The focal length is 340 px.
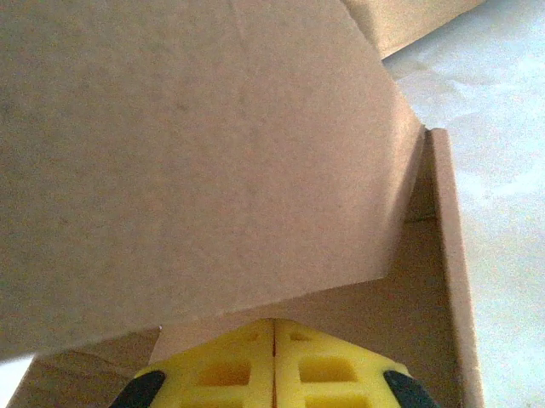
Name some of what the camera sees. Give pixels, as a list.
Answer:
- leaning flap panel (188, 153)
- box wall (446, 254)

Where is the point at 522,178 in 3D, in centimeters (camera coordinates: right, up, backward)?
(10.0, 1.2, -13.2)

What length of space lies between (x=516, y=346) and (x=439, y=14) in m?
0.146

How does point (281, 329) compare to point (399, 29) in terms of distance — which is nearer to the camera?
point (281, 329)

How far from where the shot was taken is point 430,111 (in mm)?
159

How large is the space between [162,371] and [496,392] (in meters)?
0.119

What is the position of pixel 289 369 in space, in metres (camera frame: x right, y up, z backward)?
(0.003, -0.031, -0.064)

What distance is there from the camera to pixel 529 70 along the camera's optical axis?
14.2cm

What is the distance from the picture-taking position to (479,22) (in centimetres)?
15.9

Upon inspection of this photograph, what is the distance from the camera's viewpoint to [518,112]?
0.140 meters

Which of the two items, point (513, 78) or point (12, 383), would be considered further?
point (12, 383)

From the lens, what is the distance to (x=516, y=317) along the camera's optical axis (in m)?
0.121

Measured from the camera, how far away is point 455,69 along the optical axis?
6.25 inches

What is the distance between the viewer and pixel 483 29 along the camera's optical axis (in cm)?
15.7

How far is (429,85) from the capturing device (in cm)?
16.3

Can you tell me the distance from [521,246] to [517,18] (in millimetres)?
105

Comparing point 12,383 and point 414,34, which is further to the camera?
point 12,383
